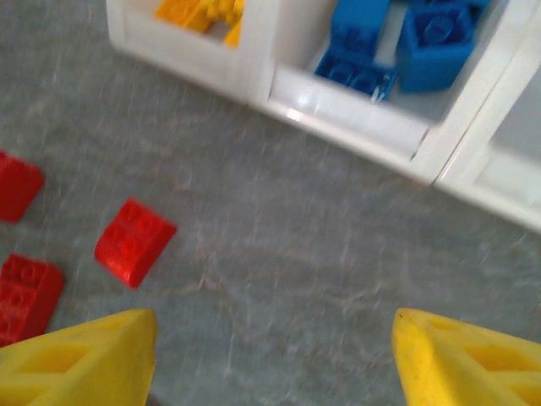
The forward offset of the red brick from the gripper's fingertips along the approach axis is 98mm.
Compared with the fingertips, the red brick sits off to the side by 84mm to the left.
